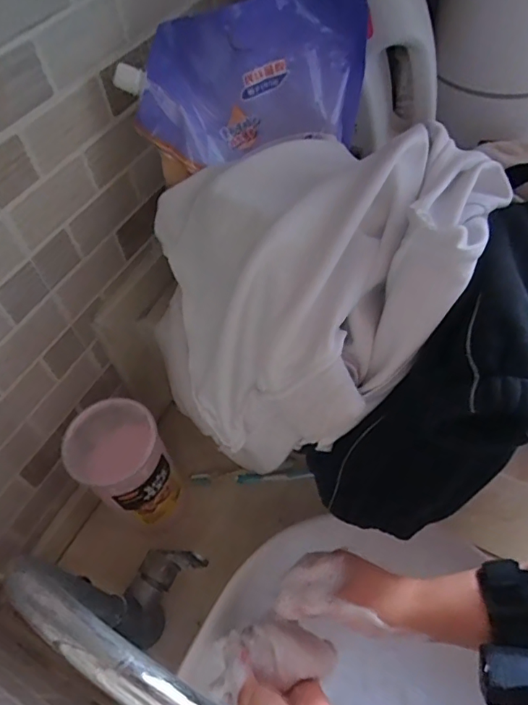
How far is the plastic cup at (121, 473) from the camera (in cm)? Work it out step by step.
Edges: (70, 423), (177, 507)
Physical size ≈ 16.8 cm
Size in pixels = √((177 - 70)² + (507 - 423)²) = 136 px
Focal length ≈ 500 px
Distance = focal length · physical size / size in pixels = 500 · 16.8 / 136 = 61.8 cm
